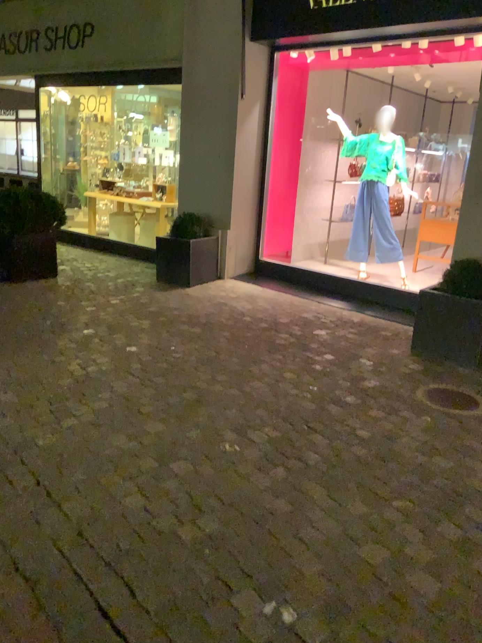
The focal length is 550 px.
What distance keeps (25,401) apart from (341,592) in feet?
6.74

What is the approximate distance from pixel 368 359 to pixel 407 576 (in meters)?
2.18

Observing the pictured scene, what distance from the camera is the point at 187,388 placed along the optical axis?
3436 mm

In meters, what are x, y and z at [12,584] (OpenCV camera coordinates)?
(-0.75, 0.87, 1.84)

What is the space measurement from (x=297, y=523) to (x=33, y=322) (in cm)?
301

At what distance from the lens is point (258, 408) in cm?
320

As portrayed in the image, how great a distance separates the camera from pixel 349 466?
2639mm

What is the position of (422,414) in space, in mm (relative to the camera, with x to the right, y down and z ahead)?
(1060, 541, 3239)

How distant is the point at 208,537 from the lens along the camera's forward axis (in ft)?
6.97

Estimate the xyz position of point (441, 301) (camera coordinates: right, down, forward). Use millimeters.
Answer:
(1487, -145, 4112)

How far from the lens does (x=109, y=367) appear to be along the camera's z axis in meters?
3.68

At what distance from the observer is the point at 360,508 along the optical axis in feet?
7.64

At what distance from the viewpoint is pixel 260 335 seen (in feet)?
14.4

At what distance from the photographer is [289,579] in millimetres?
1931

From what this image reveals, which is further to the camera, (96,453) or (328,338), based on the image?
(328,338)

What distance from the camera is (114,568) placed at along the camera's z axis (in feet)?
6.36

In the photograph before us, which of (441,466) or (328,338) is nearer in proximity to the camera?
(441,466)

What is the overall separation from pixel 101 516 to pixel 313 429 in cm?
123

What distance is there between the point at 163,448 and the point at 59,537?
744 mm

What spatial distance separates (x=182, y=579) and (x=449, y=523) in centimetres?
111
